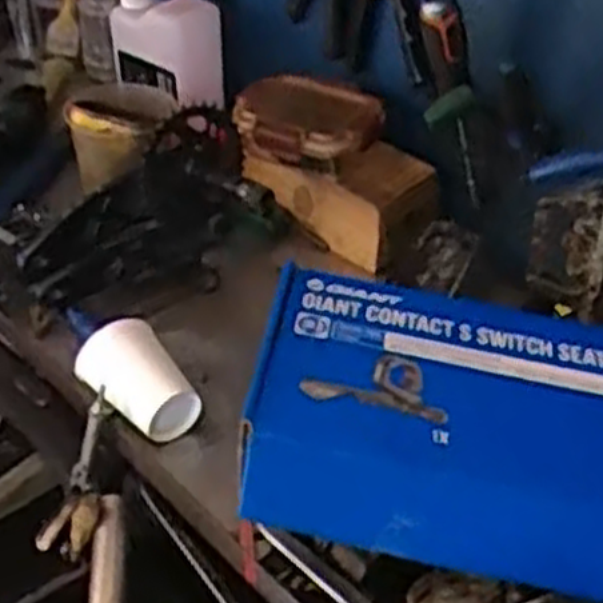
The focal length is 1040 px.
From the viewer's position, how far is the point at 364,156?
0.990 meters

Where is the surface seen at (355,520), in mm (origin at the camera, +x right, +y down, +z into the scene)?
(30, 120, 567)

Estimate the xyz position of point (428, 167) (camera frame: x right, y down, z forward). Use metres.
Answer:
(0.124, -0.131, 1.007)

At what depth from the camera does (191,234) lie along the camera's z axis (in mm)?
991

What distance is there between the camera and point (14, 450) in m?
1.114

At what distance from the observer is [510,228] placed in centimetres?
95.2

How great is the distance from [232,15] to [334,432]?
26.05 inches

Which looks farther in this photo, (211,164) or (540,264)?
(211,164)

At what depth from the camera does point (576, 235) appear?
0.728 metres

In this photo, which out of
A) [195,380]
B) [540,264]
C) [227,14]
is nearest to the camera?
[540,264]

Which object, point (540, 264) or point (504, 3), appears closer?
point (540, 264)

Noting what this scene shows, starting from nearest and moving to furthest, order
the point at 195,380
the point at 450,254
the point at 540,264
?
the point at 540,264, the point at 195,380, the point at 450,254

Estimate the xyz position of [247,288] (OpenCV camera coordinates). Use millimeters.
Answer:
(-53, -13, 1024)

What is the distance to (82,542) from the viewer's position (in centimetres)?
88.7

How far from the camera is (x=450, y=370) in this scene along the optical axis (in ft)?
2.016

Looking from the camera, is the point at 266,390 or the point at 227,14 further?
the point at 227,14

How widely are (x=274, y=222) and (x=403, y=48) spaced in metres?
0.213

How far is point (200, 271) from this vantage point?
3.323ft

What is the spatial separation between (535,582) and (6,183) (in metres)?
0.789

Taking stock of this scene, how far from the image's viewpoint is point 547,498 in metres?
0.554

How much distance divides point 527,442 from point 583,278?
21.2cm

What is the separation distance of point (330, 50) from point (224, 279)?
259 mm

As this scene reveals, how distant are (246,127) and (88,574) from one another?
436mm
